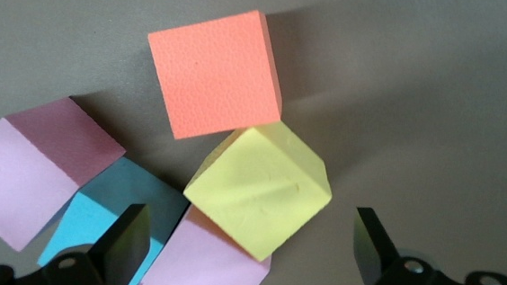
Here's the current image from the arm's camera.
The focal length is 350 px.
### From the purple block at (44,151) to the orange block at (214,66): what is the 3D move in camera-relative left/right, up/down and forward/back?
Right by 10.4 centimetres, up by 4.8 centimetres, back by 2.1 centimetres

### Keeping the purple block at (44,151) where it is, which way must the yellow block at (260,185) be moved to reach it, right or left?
Left

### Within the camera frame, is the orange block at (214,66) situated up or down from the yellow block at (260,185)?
Up

